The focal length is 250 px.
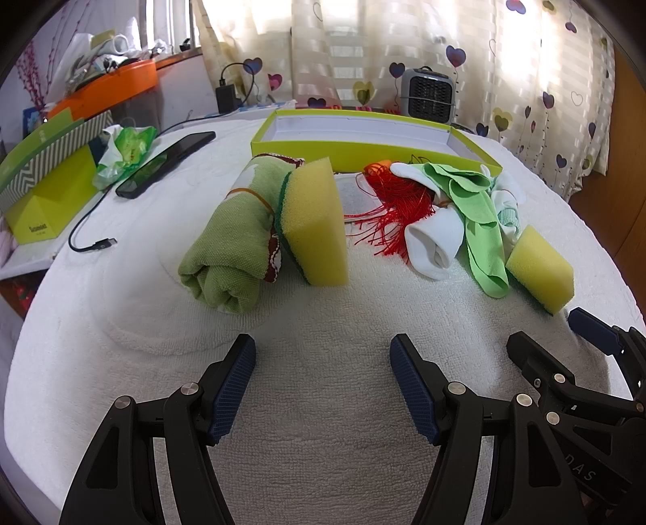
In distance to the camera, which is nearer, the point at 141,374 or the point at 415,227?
the point at 141,374

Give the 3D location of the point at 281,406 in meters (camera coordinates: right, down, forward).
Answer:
(-0.018, 0.059, 0.099)

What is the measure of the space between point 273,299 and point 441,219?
114 mm

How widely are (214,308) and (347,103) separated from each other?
0.608 m

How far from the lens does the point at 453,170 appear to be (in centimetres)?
16.2

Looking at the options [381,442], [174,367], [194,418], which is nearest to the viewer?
[194,418]

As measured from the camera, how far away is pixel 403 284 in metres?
0.146

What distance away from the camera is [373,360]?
0.115 metres

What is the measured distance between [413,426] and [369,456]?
0.024 meters

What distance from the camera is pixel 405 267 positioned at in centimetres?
15.5

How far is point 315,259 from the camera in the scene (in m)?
0.124

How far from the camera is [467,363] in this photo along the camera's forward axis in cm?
11.0

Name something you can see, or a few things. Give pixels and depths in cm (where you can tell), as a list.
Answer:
- black phone (165,163): 25.2 cm
- open lime-green box (363,141)
- lime carton (44,189)
- yellow sponge (317,225): 10.8 cm
- rolled olive towel (229,238): 10.5 cm
- green wrapper (124,149): 28.6 cm

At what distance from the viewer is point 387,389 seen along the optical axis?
10.5 centimetres

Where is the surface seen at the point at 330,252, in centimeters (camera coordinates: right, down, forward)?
(0.4, -1.1, 12.0)

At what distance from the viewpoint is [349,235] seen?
17.3 cm

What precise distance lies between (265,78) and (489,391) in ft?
2.178

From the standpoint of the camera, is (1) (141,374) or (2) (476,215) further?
(2) (476,215)
